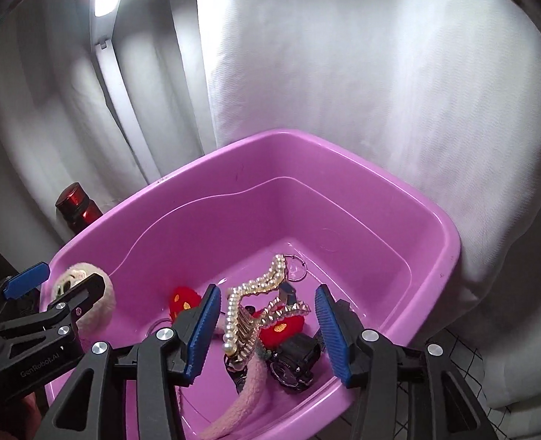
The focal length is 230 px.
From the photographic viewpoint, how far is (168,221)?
0.813ft

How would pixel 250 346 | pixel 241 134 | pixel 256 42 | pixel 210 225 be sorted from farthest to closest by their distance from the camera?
pixel 210 225 → pixel 241 134 → pixel 256 42 → pixel 250 346

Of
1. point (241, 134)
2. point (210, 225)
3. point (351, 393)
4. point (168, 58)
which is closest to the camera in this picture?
point (351, 393)

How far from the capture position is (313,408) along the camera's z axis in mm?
78

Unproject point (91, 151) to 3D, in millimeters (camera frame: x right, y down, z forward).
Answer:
(-345, -142, 330)

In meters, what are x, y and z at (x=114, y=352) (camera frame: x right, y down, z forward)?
(-0.058, 0.048, 0.060)

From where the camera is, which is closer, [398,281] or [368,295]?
[398,281]

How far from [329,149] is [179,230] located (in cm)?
19.6

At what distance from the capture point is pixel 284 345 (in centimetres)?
20.8

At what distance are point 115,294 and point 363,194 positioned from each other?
12.57 inches

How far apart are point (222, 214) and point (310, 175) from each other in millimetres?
120

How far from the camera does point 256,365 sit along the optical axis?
0.632 feet

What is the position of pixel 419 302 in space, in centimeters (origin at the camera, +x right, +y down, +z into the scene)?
(8.7, 4.6, 10.6)

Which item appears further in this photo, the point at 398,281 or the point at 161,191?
the point at 161,191

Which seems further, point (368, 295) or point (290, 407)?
point (368, 295)

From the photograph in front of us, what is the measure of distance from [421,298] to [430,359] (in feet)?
0.207

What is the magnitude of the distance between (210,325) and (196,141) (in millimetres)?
445

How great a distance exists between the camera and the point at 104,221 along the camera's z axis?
198mm

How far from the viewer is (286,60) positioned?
20.3 cm

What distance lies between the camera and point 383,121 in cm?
20.3

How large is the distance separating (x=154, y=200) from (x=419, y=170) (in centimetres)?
26.3

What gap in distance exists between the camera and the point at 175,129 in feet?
1.296

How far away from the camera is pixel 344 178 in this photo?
229 millimetres
